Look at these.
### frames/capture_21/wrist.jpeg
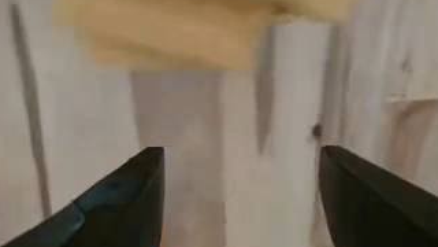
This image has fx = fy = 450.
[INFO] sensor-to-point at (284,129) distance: 0.236 m
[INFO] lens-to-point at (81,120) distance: 0.215 m
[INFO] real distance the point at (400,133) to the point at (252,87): 0.092 m
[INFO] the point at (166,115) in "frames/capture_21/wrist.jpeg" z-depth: 0.222 m
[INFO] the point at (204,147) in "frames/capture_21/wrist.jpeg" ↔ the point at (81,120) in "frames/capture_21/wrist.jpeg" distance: 0.065 m
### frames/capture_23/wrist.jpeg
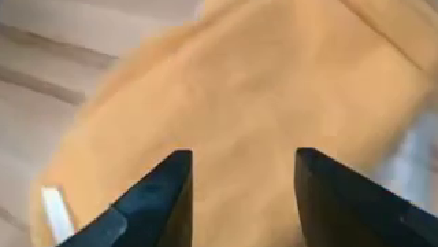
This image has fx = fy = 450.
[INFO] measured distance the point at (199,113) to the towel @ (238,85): 0.032 m
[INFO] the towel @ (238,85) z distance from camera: 0.292 m
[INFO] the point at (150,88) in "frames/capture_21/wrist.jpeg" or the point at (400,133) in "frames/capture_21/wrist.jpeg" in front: the point at (150,88) in "frames/capture_21/wrist.jpeg"
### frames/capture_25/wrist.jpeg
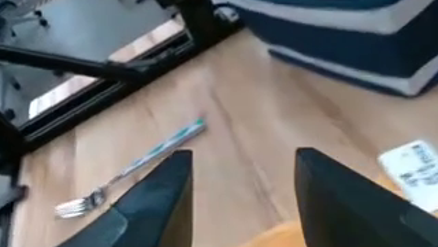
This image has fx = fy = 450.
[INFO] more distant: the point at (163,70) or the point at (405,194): the point at (163,70)
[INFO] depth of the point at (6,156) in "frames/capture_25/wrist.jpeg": 0.694 m
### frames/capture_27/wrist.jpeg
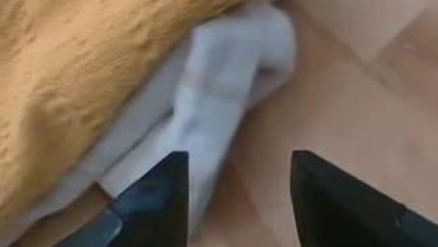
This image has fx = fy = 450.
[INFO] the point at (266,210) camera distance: 0.182 m
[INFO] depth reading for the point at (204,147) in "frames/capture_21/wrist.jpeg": 0.234 m
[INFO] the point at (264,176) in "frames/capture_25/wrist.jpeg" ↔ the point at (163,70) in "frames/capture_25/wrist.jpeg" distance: 0.311 m
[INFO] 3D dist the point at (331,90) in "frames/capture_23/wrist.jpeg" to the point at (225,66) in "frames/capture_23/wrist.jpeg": 0.071 m
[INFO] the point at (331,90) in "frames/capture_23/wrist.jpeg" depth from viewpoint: 0.276 m
